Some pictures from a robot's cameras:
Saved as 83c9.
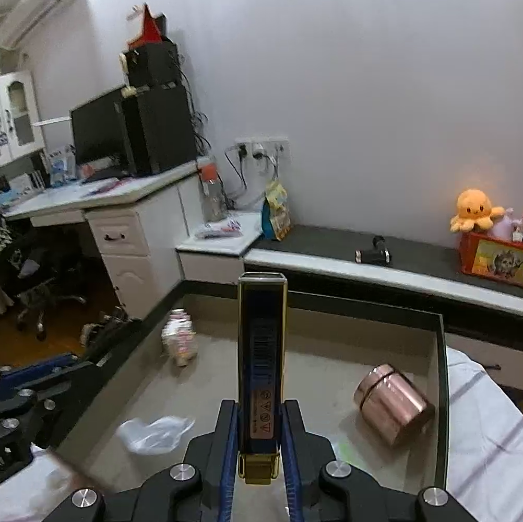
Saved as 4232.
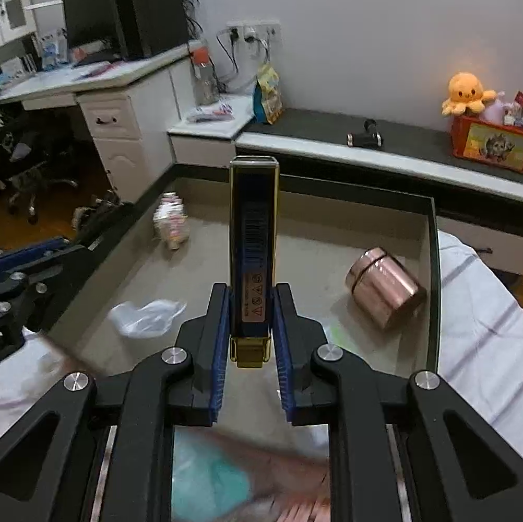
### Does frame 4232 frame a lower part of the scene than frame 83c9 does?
Yes.

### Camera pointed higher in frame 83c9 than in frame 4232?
Yes.

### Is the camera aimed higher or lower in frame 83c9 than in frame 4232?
Higher.

